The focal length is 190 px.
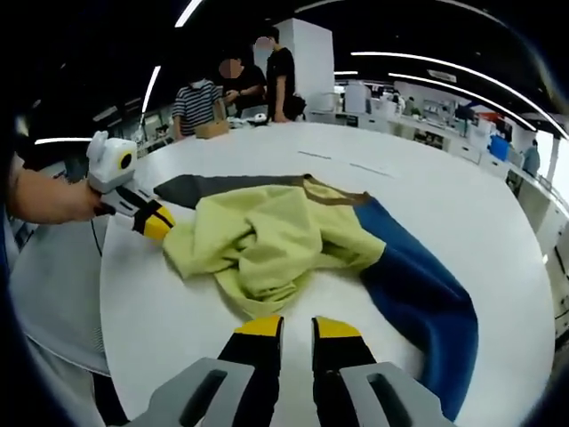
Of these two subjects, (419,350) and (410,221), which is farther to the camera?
(410,221)

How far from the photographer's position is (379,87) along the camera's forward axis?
3.48 meters

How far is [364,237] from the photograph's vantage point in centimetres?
16.6

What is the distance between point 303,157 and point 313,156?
0.03 meters

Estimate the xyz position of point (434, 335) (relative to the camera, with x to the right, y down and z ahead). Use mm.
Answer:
(112, 85, 98)

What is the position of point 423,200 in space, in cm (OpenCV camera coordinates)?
(23.6, -4.9, 27.6)

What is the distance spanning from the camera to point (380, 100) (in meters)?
1.73

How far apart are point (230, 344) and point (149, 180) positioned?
70.8 cm

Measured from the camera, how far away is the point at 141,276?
7.40 inches

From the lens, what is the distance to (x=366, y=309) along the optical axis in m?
0.15

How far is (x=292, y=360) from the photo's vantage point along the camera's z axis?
0.12m

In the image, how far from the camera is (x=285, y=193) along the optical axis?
0.21 m

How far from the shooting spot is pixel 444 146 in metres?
3.07

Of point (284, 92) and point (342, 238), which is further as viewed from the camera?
point (284, 92)

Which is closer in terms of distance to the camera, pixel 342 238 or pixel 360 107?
pixel 342 238

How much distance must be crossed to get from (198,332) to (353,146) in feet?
2.01

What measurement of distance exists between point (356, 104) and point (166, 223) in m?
2.52

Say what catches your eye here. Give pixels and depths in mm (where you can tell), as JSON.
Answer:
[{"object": "counter", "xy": [258, 147], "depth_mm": 613}, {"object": "large round white table", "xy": [178, 330], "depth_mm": 136}, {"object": "tan band", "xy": [338, 191]}, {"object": "crumpled yellow-green garment", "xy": [267, 235], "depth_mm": 165}]
